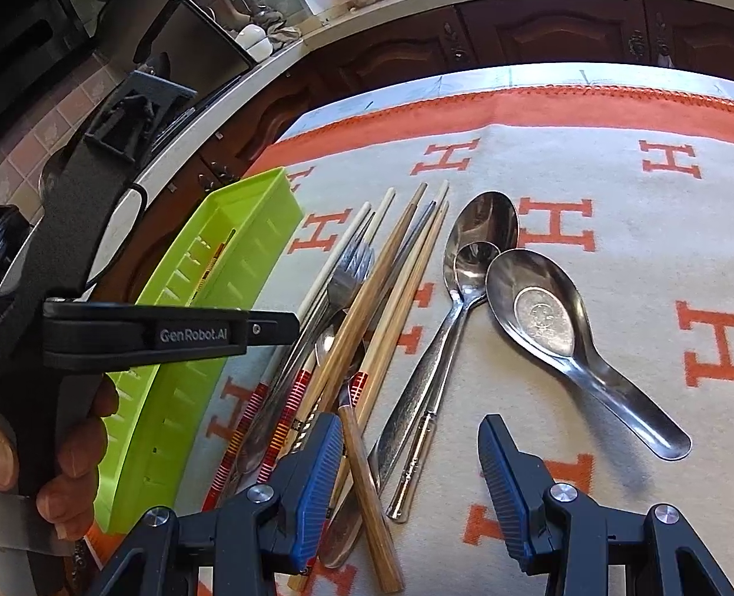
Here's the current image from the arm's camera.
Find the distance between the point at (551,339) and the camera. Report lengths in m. Roughly 0.145 metres.
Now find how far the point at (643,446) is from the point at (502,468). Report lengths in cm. Roughly 7.4 centimetres.
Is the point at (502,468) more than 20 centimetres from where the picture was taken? Nope.
